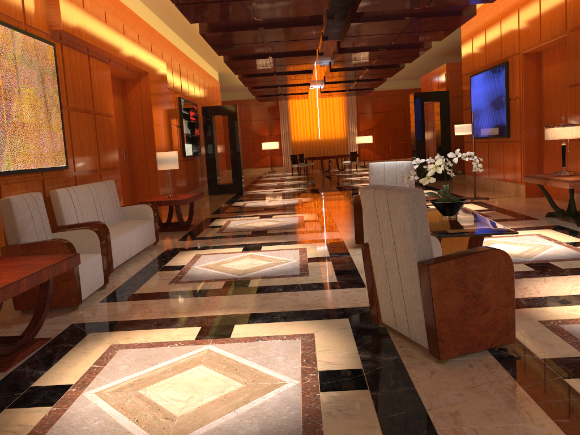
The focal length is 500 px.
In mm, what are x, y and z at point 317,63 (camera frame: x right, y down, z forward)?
(999, -4864, 18259)

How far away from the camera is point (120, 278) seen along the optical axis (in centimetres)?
513

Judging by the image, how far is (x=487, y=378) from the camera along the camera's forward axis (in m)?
2.53

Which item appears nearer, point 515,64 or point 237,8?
point 237,8

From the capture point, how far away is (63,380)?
9.28 ft

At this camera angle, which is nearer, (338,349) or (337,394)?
(337,394)

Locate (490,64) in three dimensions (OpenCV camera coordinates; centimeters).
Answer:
(421, -278, 1052)

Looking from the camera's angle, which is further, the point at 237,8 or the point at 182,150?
the point at 182,150

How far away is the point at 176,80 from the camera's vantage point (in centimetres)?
1195

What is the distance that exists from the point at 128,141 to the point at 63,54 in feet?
10.7

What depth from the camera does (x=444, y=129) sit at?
14001mm

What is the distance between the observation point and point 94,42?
6739 millimetres

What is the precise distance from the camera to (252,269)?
513 cm

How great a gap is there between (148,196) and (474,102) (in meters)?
7.44

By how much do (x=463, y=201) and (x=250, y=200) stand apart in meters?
7.99

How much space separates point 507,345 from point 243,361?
59.8 inches

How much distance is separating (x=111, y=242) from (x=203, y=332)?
2281 mm

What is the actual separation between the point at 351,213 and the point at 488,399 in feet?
21.1

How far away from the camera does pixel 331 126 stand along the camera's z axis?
2539cm

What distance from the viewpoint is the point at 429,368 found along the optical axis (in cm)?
269

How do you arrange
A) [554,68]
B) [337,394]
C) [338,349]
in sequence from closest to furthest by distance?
[337,394], [338,349], [554,68]

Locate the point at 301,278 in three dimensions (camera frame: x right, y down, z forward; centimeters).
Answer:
(11, 76, 468)

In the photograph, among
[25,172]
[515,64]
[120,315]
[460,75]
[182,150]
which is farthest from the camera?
[460,75]
